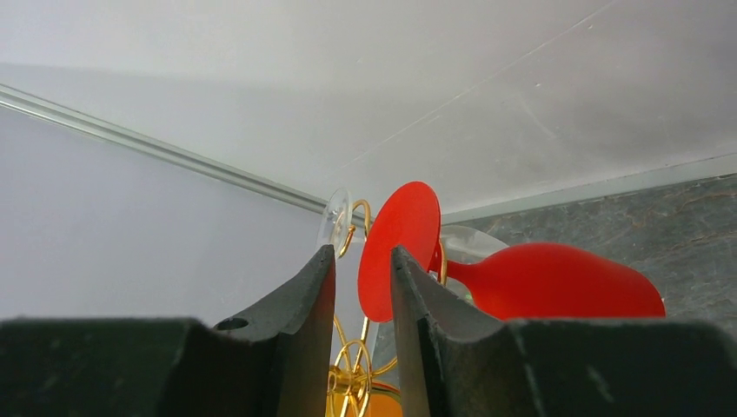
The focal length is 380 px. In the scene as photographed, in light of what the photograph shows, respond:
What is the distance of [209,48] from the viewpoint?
1.373ft

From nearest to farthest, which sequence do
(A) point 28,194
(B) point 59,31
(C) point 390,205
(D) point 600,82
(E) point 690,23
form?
1. (C) point 390,205
2. (E) point 690,23
3. (D) point 600,82
4. (B) point 59,31
5. (A) point 28,194

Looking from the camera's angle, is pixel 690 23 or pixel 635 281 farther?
pixel 690 23

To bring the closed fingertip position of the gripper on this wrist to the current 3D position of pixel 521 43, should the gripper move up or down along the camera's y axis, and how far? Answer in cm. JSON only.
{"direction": "up", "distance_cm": 15.7}

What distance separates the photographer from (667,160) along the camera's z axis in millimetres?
414

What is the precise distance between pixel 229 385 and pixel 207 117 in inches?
24.27

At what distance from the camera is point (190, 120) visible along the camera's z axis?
24.06 inches

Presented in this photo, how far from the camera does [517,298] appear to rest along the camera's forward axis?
0.205 m

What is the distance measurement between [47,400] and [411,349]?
0.206ft

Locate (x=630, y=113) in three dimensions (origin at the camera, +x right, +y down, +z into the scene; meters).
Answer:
(0.257, -0.094, 0.362)

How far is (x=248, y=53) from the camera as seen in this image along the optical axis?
41.1 cm

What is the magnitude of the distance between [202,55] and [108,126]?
396 mm

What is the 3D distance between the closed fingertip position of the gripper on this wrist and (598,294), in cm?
14.7

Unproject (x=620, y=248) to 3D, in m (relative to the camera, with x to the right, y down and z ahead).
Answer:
(0.296, 0.046, 0.433)

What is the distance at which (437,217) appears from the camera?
0.168 m

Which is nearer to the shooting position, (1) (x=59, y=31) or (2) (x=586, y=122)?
(2) (x=586, y=122)

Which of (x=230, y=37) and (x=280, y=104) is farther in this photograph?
(x=280, y=104)

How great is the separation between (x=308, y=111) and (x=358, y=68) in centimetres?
13.2

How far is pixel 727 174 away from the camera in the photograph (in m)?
0.367

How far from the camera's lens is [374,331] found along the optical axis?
0.856 m

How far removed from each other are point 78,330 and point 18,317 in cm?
82.4

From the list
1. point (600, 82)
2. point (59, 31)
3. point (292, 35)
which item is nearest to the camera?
point (600, 82)

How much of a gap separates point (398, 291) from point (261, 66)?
0.392m

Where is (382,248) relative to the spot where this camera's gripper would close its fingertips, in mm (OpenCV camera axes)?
(10, 4, 55)

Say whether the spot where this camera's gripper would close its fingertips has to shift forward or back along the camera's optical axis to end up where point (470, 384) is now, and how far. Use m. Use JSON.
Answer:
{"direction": "back", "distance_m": 0.102}

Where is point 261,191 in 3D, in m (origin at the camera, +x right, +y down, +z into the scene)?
(-0.232, -0.040, 0.826)

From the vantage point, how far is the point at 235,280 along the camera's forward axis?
791 mm
